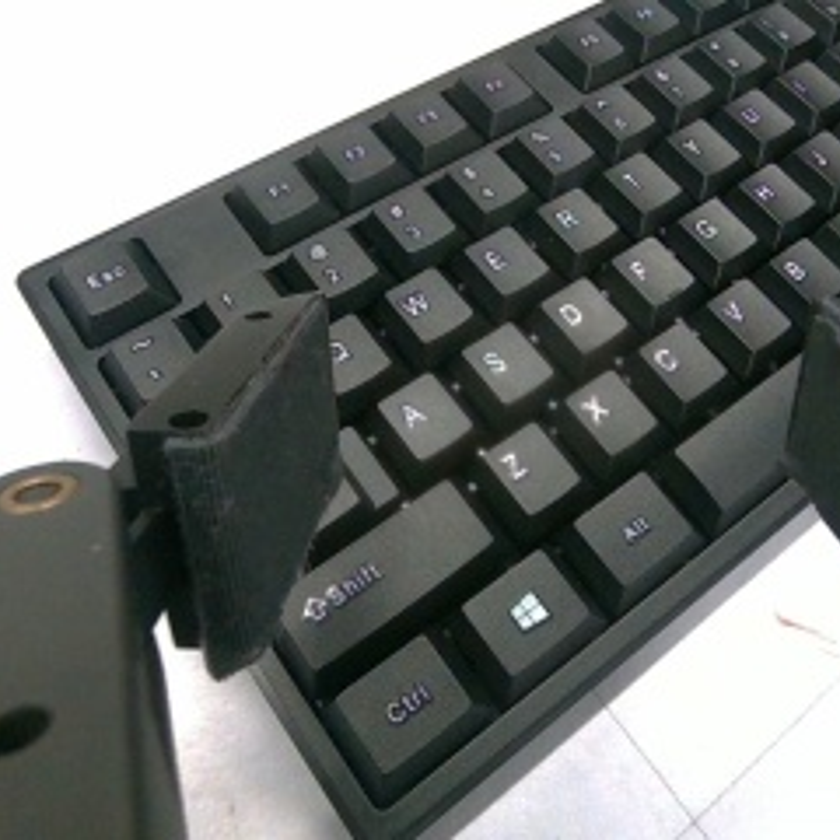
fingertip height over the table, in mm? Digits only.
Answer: 49
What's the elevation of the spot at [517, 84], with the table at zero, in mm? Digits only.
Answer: 22
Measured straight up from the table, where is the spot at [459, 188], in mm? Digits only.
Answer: 21
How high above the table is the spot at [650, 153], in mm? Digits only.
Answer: 18
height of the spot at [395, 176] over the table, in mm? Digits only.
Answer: 19
